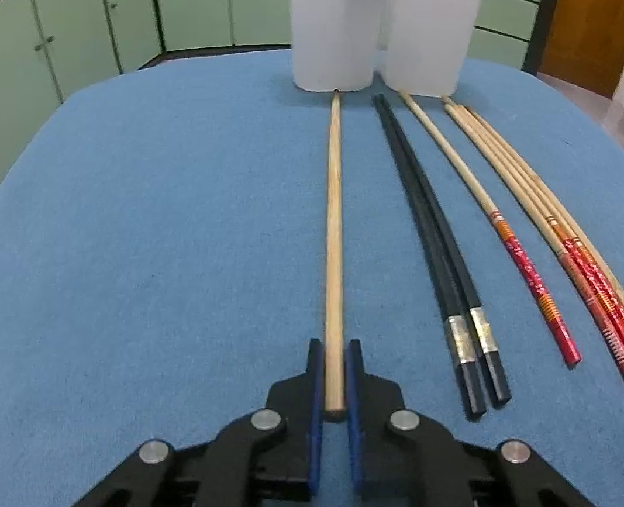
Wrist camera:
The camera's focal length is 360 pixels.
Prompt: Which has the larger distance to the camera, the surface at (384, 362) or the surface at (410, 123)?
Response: the surface at (410, 123)

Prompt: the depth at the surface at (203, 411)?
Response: 113 mm

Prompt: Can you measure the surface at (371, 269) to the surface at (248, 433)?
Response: 98 mm

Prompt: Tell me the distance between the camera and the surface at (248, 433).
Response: 68 mm

